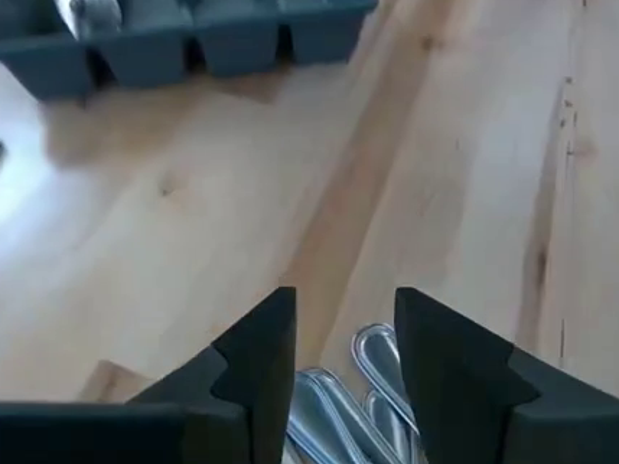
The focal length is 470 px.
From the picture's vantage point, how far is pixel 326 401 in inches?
7.24

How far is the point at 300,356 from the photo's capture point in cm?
19.8

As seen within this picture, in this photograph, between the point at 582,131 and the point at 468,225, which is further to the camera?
the point at 582,131

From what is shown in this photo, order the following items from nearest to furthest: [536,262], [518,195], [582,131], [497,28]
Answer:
[536,262]
[518,195]
[582,131]
[497,28]

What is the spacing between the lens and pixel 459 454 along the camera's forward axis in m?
0.073

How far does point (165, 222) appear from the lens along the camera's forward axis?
9.47 inches

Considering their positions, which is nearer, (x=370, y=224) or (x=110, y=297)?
(x=110, y=297)

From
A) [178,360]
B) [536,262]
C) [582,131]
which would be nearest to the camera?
[178,360]

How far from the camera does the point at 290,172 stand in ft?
0.862

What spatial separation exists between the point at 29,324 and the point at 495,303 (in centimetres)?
21.0

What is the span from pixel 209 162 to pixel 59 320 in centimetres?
11.4

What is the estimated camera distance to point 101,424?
0.113ft

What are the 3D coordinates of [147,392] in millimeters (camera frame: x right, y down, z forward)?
(-21, 21, 61)

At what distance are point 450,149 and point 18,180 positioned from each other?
24.7cm

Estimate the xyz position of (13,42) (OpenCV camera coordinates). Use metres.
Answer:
(-0.181, -0.116, 0.280)

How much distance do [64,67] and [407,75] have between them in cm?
21.6

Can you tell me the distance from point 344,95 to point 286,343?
0.247 meters

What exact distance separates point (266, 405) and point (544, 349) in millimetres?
172

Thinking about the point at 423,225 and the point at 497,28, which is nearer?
the point at 423,225

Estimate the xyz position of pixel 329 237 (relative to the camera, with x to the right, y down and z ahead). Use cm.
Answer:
(1.0, 0.2, 23.6)

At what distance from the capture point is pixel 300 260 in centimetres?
22.8

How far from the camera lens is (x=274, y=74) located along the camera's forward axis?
31.7cm

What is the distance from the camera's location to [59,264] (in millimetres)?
225
